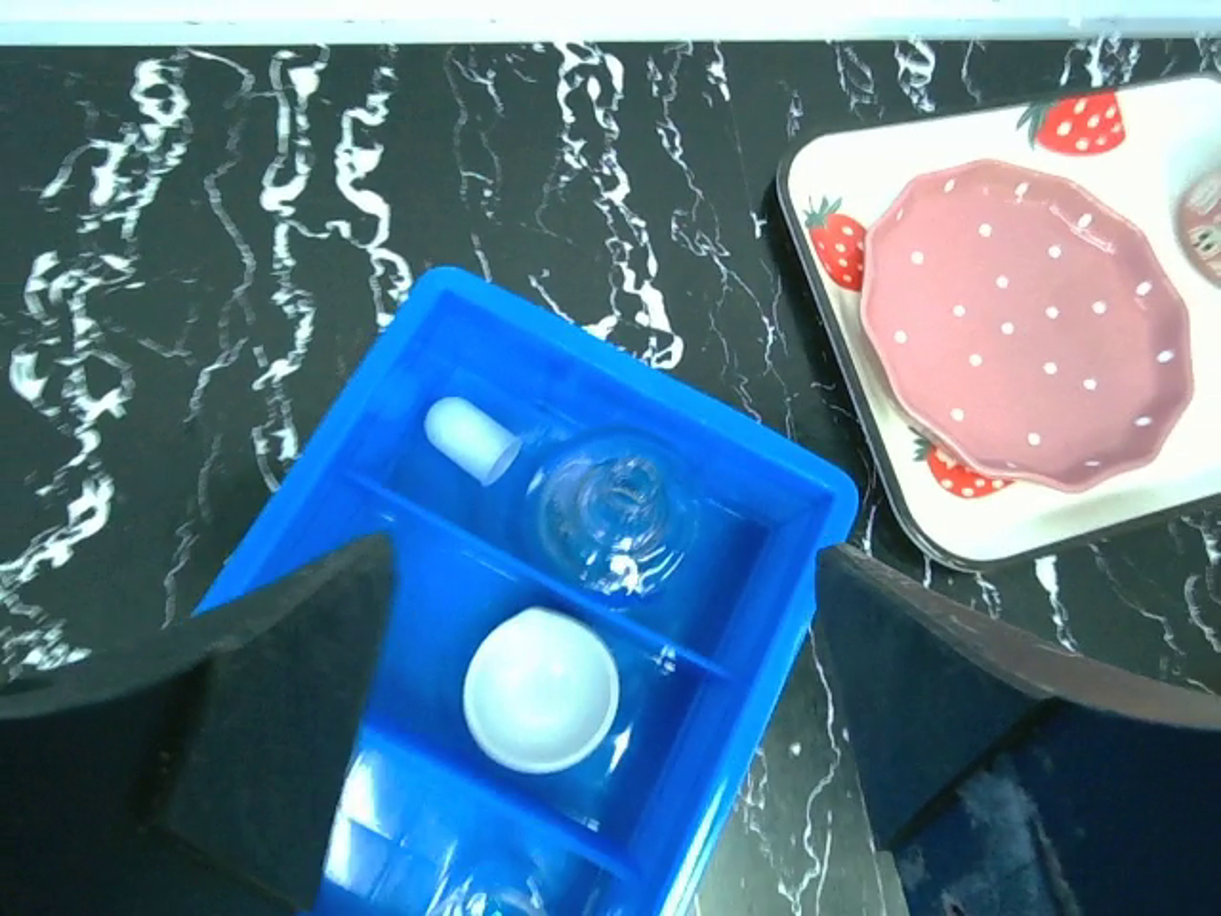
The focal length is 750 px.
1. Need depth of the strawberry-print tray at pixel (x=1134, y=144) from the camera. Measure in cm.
The strawberry-print tray at pixel (x=1134, y=144) lies at roughly 47.2cm from the camera.
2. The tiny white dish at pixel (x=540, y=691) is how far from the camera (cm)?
The tiny white dish at pixel (x=540, y=691) is at a depth of 31.7cm.
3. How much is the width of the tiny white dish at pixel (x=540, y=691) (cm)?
The breadth of the tiny white dish at pixel (x=540, y=691) is about 6.4cm.
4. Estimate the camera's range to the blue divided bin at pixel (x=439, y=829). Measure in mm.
The camera is separated from the blue divided bin at pixel (x=439, y=829) by 317mm.
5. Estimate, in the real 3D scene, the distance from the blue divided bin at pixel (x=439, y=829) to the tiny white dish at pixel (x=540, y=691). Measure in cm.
The blue divided bin at pixel (x=439, y=829) and the tiny white dish at pixel (x=540, y=691) sit about 7.4cm from each other.
